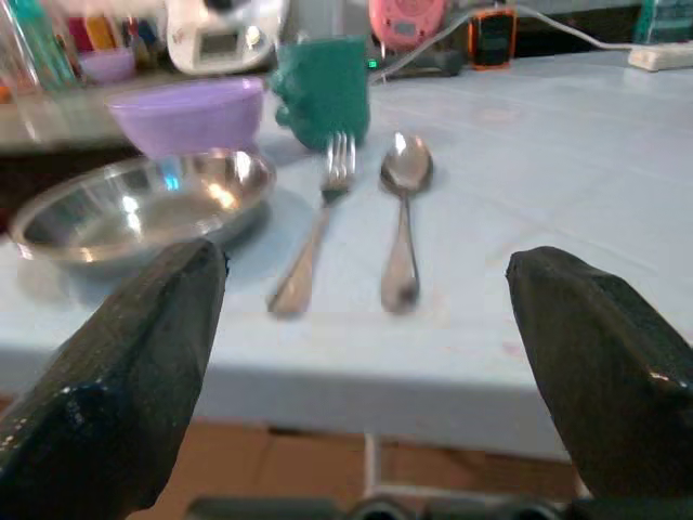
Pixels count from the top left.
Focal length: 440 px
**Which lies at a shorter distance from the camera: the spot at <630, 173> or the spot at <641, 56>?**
spot at <630, 173>

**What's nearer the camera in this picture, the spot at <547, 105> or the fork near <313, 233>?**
fork near <313, 233>

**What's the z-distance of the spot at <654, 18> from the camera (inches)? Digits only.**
25.7

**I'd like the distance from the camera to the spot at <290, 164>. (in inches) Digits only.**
15.1

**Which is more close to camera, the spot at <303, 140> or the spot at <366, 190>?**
spot at <366, 190>

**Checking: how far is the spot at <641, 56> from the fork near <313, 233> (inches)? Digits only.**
23.1

